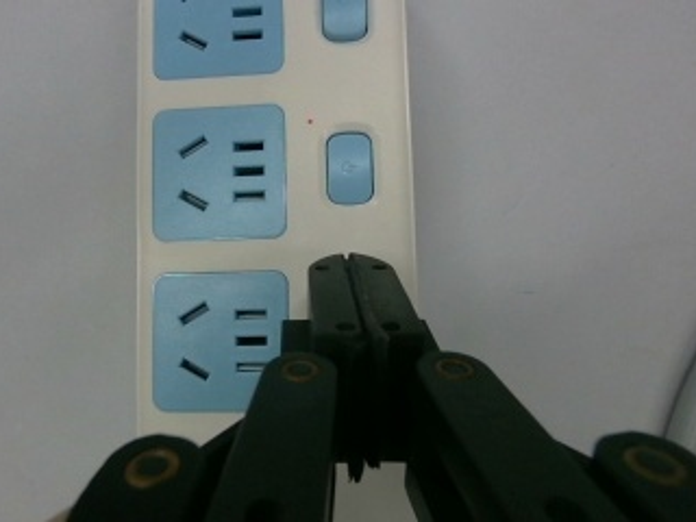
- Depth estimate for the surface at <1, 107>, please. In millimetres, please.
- 148 millimetres
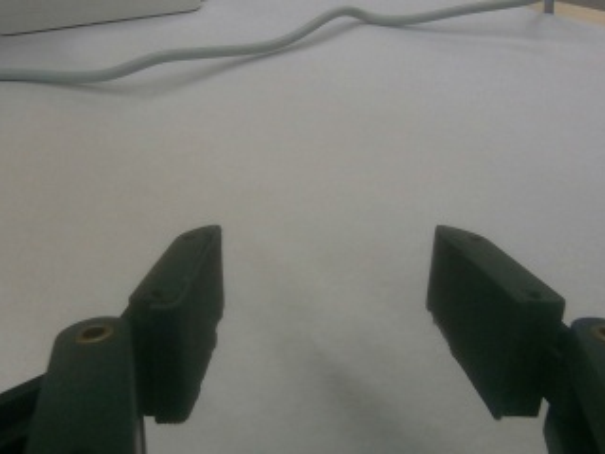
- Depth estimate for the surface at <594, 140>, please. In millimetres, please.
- 242 millimetres
